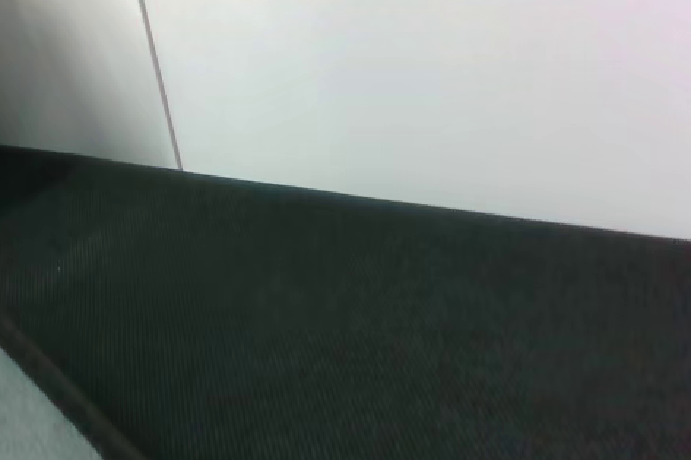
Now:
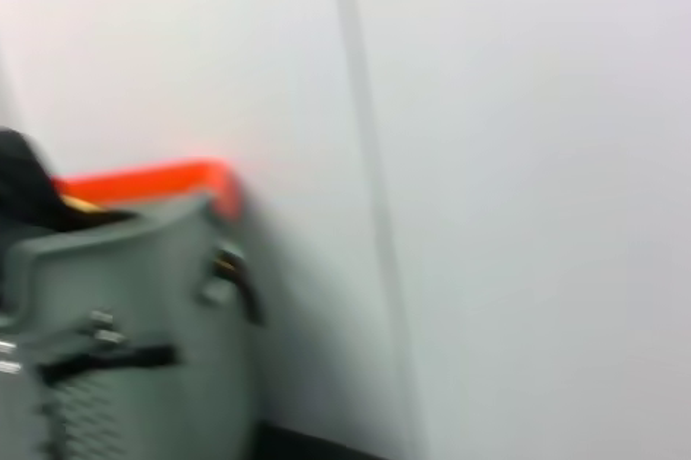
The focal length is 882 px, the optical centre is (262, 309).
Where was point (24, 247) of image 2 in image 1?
out of view
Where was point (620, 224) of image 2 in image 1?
out of view
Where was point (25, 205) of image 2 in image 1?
out of view
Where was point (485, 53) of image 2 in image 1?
out of view
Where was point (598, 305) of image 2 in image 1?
out of view
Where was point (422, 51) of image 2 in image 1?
out of view
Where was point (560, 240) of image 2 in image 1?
out of view
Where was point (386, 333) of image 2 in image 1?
[126, 13]
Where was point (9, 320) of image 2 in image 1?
out of view
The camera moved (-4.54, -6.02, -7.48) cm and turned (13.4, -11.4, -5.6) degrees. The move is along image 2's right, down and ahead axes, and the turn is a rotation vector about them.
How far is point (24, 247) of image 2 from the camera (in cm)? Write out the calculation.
Same point in image 1: out of view, so can't triangulate
Estimated depth ≈ 44.4 cm
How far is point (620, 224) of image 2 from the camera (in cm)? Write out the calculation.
Same point in image 1: out of view, so can't triangulate
Estimated depth ≈ 44.0 cm
